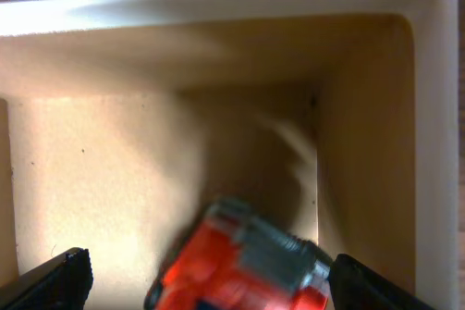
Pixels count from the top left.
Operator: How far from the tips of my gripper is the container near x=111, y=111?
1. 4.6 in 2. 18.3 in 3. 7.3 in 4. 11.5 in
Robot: 1
